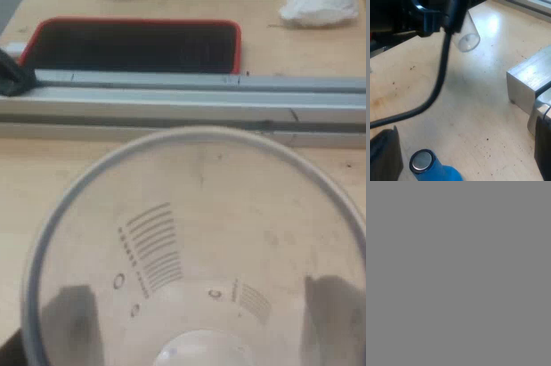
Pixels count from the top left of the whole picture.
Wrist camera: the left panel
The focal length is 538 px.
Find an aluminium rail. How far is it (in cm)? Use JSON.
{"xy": [197, 108], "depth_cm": 31.1}
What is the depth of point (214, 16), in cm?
43.5
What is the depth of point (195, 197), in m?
0.097
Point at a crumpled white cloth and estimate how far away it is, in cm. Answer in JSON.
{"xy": [321, 0], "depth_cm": 40.5}
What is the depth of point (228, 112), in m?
0.311
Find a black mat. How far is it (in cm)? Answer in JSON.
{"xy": [135, 45], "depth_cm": 38.1}
